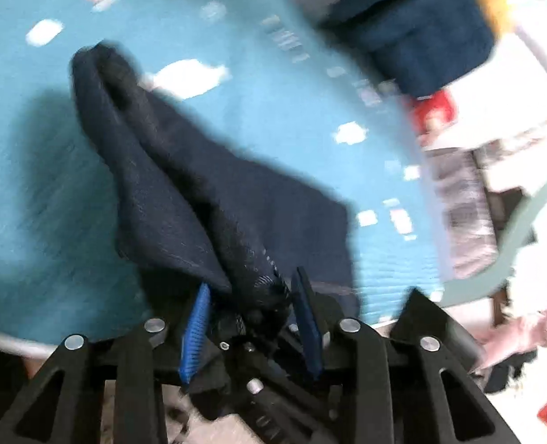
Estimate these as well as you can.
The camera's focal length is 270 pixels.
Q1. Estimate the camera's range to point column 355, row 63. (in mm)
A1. Around 1091mm.

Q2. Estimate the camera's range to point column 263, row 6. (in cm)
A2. Around 65.0cm.

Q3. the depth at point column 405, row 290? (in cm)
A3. Around 67.2cm.

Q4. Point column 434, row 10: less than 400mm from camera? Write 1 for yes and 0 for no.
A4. 0

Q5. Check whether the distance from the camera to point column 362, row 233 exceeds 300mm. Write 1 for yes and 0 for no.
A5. 1

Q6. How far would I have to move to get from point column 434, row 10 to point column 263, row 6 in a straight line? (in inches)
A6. Around 23.1in.

